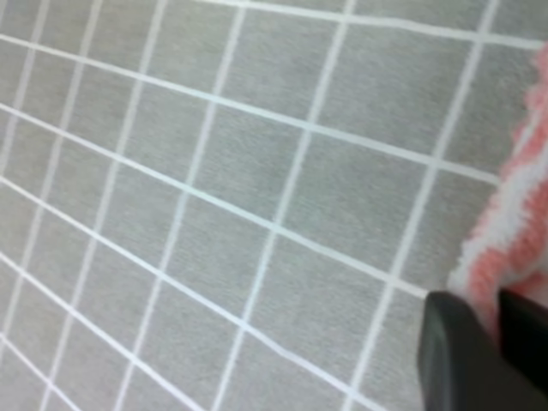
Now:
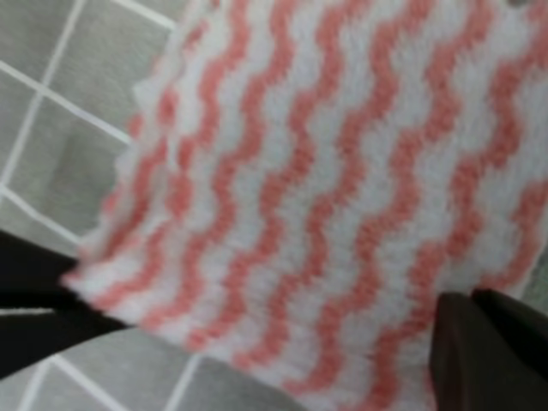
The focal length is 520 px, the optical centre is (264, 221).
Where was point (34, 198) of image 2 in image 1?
[267, 328]
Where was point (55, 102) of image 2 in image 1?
[278, 233]
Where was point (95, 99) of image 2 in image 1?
[319, 226]
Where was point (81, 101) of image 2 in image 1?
[305, 230]
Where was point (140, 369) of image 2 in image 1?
out of view
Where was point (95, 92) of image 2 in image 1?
[318, 219]
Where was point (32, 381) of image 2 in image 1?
out of view
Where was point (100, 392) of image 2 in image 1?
out of view
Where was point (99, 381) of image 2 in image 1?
out of view
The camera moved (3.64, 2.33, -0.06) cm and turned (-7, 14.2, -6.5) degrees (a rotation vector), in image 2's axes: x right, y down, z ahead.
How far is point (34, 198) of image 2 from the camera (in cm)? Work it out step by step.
Match in image 1: (267, 328)
Lens distortion: small
Corrected for the turn = (267, 328) rotated by (7, -14.2, 6.5) degrees = (128, 257)
Parallax in x = 128 - 34 = 94 px
Pixels from centre = 128 - 264 = -136 px
Depth = (focal length · move right - pixels from centre · move ahead) / parallax = (520 · 3.64 - (-136) · (-0.06)) / 94 = (1892.8 - 8.16) / 94 = 1884.64 / 94 = 20.0 cm
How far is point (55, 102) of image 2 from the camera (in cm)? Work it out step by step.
Match in image 1: (278, 233)
Lens distortion: small
Corrected for the turn = (278, 233) rotated by (7, -14.2, 6.5) degrees = (149, 163)
Parallax in x = 149 - 55 = 94 px
Pixels from centre = 149 - 264 = -115 px
Depth = (focal length · move right - pixels from centre · move ahead) / parallax = (520 · 3.64 - (-115) · (-0.06)) / 94 = (1892.8 - 6.9) / 94 = 1885.9 / 94 = 20.1 cm
